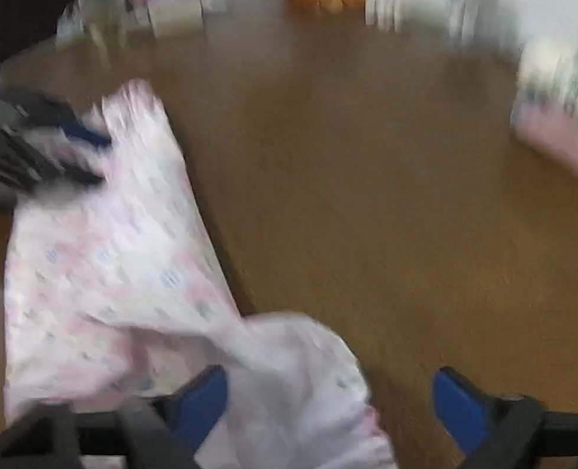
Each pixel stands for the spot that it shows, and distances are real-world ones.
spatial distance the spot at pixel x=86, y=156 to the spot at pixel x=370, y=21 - 54.2 cm
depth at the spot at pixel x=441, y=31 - 64.6 cm
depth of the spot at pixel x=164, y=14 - 72.8 cm
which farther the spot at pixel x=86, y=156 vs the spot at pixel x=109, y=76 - The spot at pixel x=109, y=76
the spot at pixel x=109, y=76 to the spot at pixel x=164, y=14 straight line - 19.3 cm
